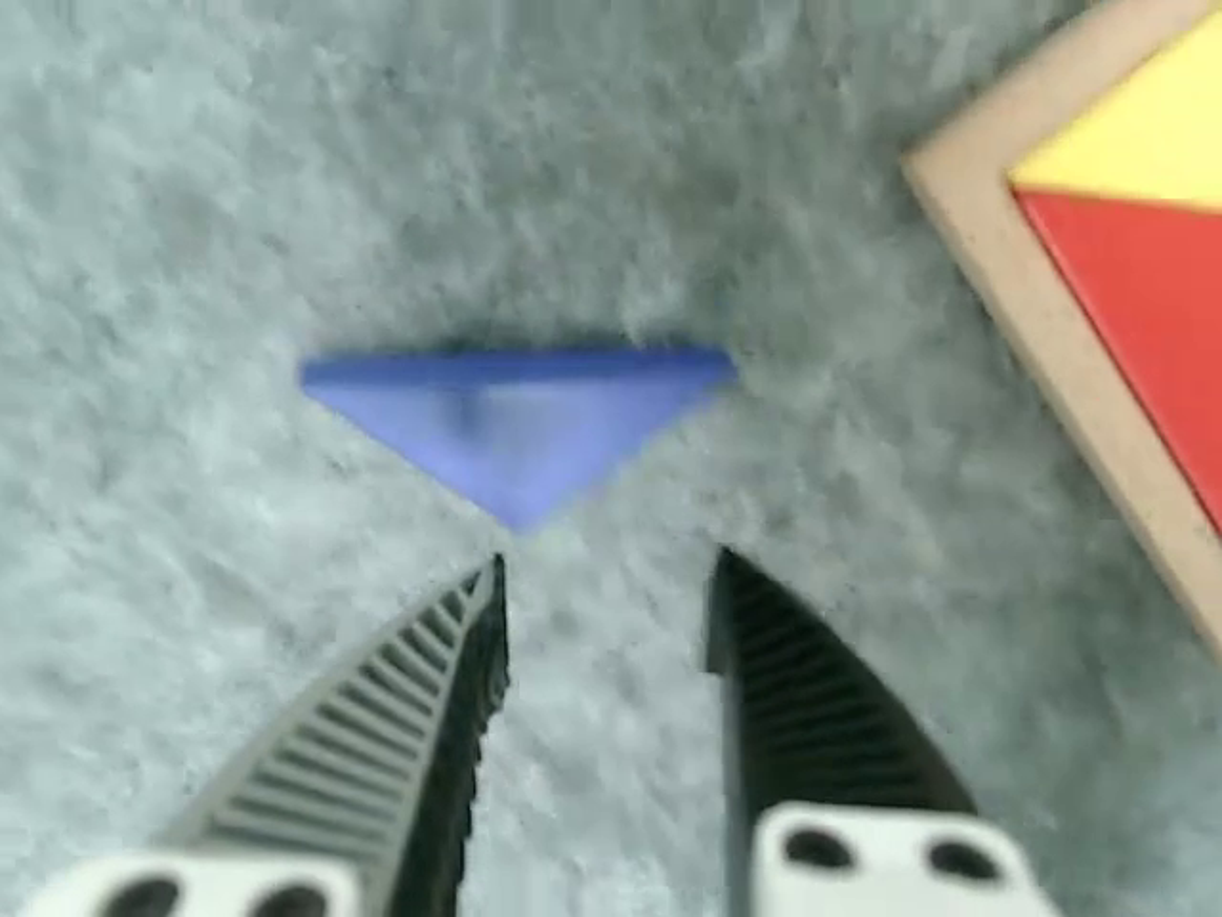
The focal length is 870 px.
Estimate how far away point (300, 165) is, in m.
0.144
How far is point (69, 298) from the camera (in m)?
0.156
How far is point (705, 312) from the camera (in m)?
0.152
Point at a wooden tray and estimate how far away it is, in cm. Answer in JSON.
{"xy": [1054, 335], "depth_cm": 14.6}
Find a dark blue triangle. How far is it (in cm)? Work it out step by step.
Location: (518, 423)
Opposite edges: (516, 350), (520, 528)
Apparent size = √((520 − 516)² + (528 − 350)²) = 178 px
Real size ≈ 3.2 cm
Depth = focal length × real size ÷ apparent size = 870 × 3.2 ÷ 178 = 15.6 cm
